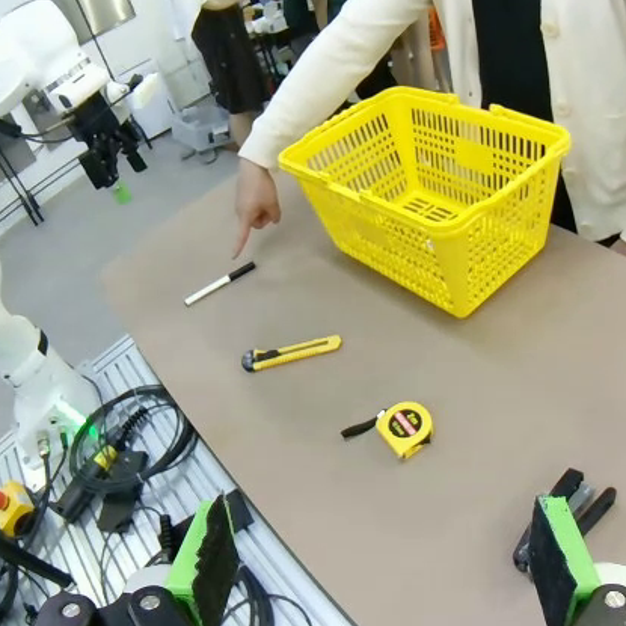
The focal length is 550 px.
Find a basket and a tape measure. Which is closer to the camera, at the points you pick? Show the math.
Basket: pixel (430, 189), depth ≈ 91.0 cm
Tape measure: pixel (403, 424), depth ≈ 61.7 cm
Compare the depths: 61.7 < 91.0
Answer: tape measure
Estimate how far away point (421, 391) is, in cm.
66.3
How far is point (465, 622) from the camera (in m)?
0.470
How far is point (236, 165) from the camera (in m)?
3.175
